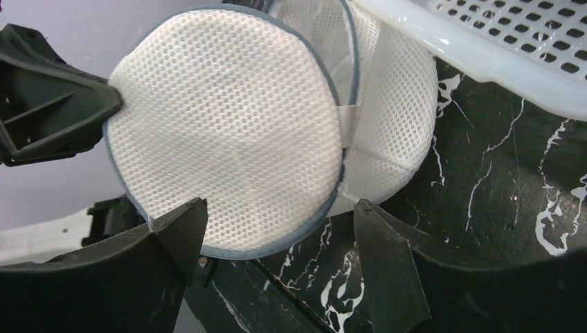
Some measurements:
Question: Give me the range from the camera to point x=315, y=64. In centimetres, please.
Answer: roughly 16.1 cm

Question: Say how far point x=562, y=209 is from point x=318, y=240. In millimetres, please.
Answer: roughly 199 mm

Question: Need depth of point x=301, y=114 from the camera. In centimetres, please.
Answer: roughly 16.4 cm

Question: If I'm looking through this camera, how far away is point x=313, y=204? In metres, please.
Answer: roughly 0.173 m

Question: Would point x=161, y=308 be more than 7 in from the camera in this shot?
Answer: no

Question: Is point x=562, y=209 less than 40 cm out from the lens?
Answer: yes

